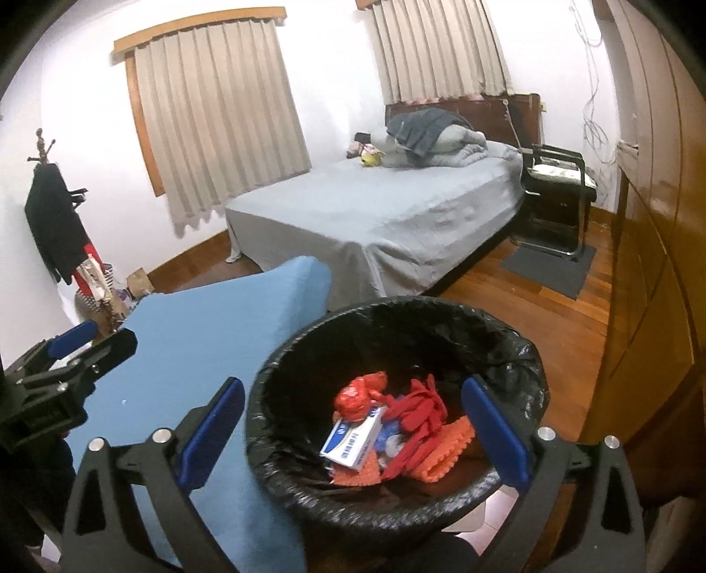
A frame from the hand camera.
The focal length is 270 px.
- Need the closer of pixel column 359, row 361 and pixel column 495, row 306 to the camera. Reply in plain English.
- Pixel column 359, row 361 is closest.
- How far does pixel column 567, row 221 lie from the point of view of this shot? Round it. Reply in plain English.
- 150 centimetres.
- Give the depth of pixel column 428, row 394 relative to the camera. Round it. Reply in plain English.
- Close to 38 centimetres.
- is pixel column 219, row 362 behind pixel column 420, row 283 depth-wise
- No
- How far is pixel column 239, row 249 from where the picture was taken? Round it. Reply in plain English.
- Looks like 215 centimetres.
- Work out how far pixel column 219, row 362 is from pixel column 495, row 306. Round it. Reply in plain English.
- Roughly 111 centimetres.
